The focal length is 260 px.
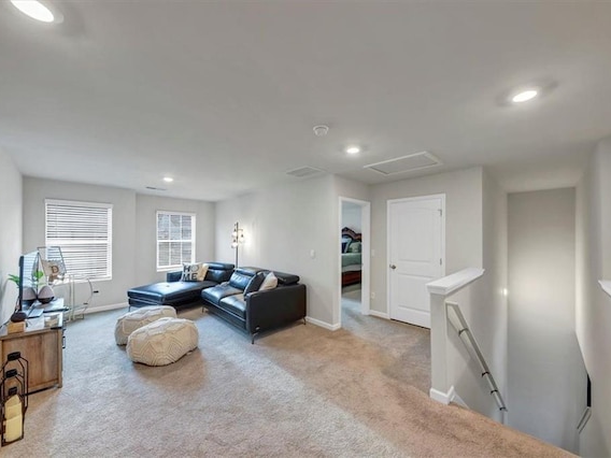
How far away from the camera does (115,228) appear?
5430mm

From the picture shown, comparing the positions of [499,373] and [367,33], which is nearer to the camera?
[367,33]

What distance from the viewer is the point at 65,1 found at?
3.66 feet

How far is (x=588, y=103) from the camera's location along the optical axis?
1.90m

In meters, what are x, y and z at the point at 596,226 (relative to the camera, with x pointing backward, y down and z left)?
(-2.84, -0.03, -3.24)

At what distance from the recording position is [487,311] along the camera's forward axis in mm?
3978

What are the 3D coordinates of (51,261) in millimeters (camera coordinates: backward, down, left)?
(-3443, 420, 3248)

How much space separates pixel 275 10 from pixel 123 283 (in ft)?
19.7

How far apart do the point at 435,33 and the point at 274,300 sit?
3369 mm

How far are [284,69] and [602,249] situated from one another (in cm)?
351

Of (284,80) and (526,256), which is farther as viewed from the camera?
(526,256)

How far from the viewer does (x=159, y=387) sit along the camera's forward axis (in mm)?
2521

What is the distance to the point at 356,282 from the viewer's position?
7.61m

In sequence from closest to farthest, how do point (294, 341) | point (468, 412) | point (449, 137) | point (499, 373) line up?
point (468, 412), point (449, 137), point (294, 341), point (499, 373)

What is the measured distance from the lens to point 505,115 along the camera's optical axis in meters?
2.10

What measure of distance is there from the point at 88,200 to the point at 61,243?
2.93 feet

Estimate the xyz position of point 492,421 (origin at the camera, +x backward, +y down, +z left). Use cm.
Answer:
(-199, 149, -145)

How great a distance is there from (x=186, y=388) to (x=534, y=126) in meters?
3.99

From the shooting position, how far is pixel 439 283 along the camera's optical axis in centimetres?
249

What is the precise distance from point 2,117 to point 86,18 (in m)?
1.87

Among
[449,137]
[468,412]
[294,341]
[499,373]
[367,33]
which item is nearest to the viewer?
[367,33]

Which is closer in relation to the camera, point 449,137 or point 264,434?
point 264,434

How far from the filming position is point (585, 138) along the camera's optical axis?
100 inches
